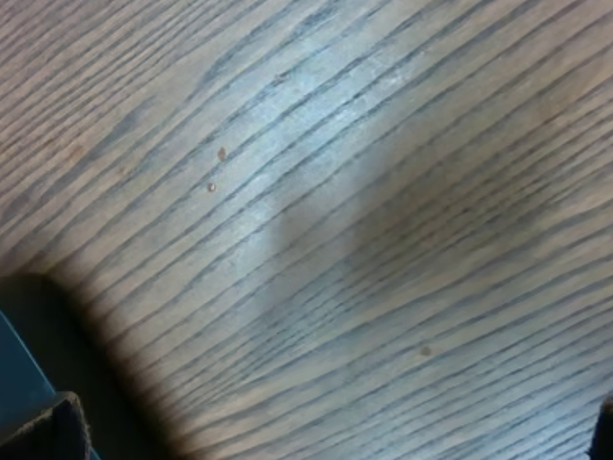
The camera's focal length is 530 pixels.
Question: At what distance from the camera does point x=496, y=410 appear?
Answer: Looks like 216 mm.

Question: Estimate the distance from the camera to point x=210, y=167.
Answer: The depth is 215 mm.

Question: How far is point x=64, y=362 from me, looking through this camera?
Answer: 211 mm from the camera.

Question: Which of point x=517, y=27 and point x=368, y=452 is at the greater distance from the camera?
Answer: Probably point x=368, y=452.

Question: distance between point x=496, y=410 and point x=210, y=167?
Answer: About 154 mm.

Question: How far back from the lens is point x=326, y=66?
Answer: Somewhere near 201 mm.

